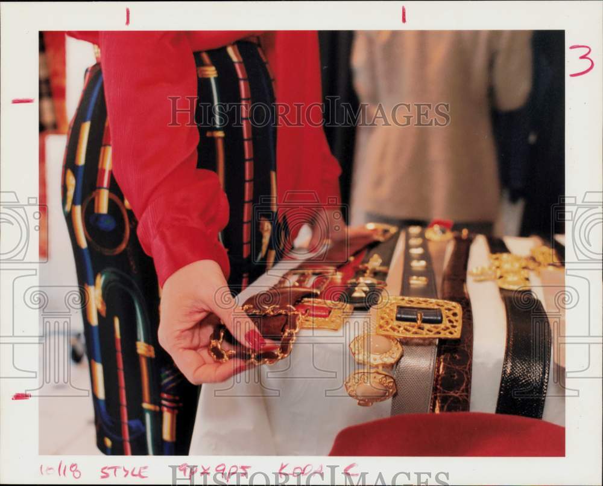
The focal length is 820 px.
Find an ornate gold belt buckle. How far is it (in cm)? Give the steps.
Location: (419, 318)
Edge pixels: (377, 317), (462, 320)
Size in pixels = √((462 - 377)² + (320 - 317)²) = 85 px
Real size ≈ 11.1 cm
Distance from the camera = focal length · real size / size in pixels = 820 · 11.1 / 85 = 107.1 cm
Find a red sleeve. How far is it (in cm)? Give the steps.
Location: (162, 149)
Edge pixels: (133, 33), (187, 263)
Size in pixels = √((187 - 133)² + (263 - 33)²) = 236 px
Real size ≈ 31.1 cm
Distance from the camera = focal length · real size / size in pixels = 820 · 31.1 / 236 = 108.1 cm
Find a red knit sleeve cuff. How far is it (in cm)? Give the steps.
Location: (185, 250)
Edge pixels: (151, 250), (225, 250)
Size in pixels = 225 - 151 = 74 px
Real size ≈ 9.7 cm
Distance from the camera = focal length · real size / size in pixels = 820 · 9.7 / 74 = 107.5 cm
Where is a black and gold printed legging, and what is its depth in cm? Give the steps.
Location: (125, 268)
Edge pixels: (107, 453), (219, 48)
Size in pixels = √((219 - 107)² + (453 - 48)²) = 420 px
Real size ≈ 56.6 cm
Distance from the camera = focal length · real size / size in pixels = 820 · 56.6 / 420 = 110.5 cm
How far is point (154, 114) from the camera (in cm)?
107.7
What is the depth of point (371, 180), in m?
1.202
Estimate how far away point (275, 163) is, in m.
1.124
